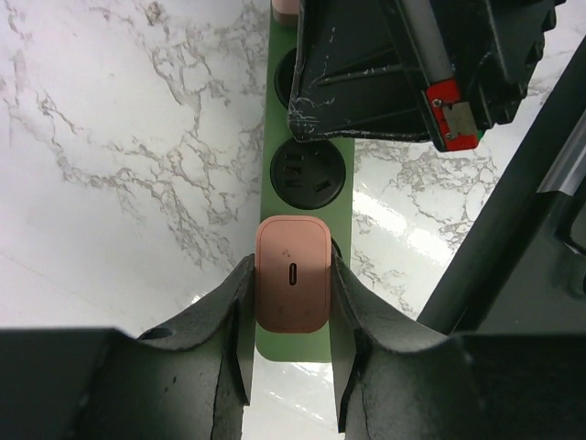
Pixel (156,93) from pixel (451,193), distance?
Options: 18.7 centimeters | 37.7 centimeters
18.7 centimeters
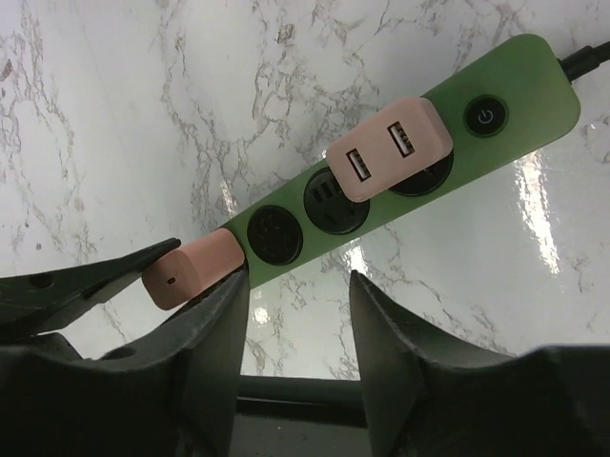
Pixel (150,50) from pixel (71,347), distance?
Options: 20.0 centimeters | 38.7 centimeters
20.0 centimeters
